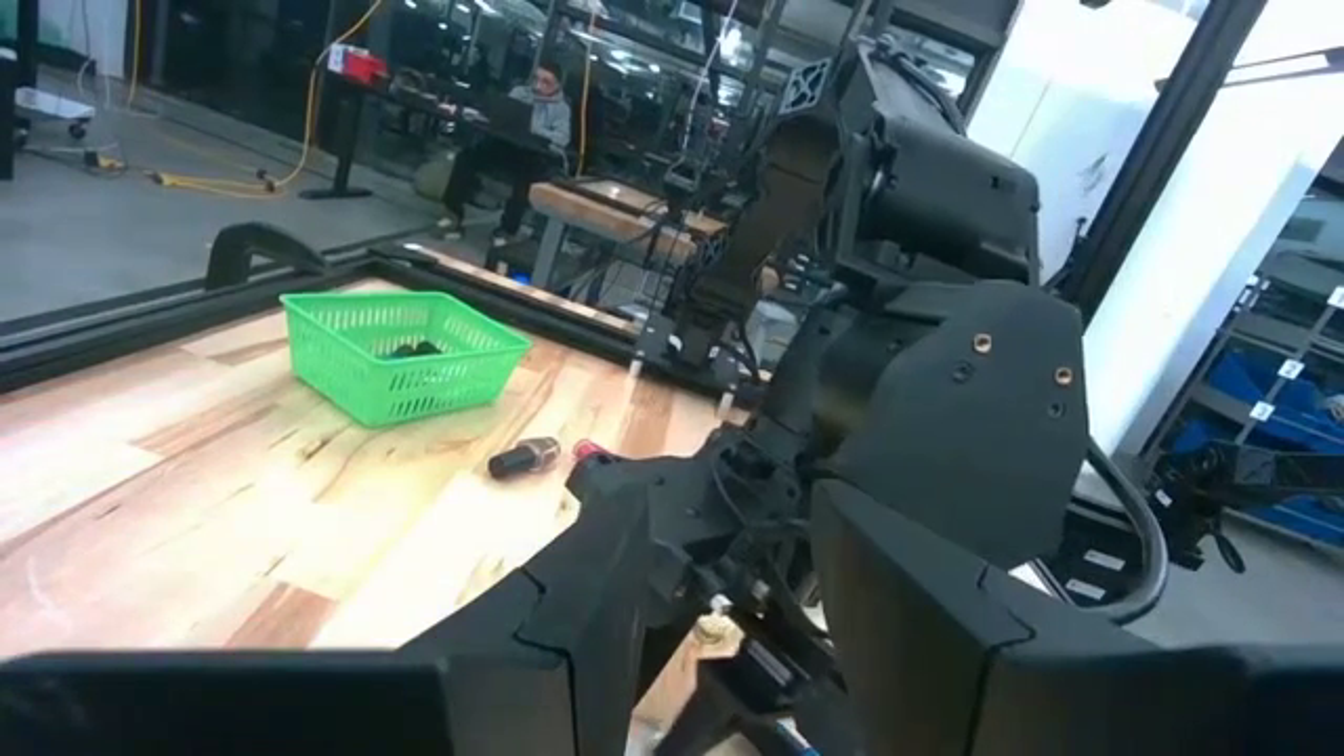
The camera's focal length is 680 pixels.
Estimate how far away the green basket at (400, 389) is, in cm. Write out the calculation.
Actual span ≈ 16.1 cm
Edges: (292, 361), (520, 356)
Apparent span = √((520 - 292)² + (361 - 356)²) = 228 px
Depth = focal length × actual span / apparent span = 680 × 16.1 / 228 = 48.0 cm
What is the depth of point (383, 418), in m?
0.463
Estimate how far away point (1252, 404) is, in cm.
385.5
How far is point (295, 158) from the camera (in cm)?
446.1
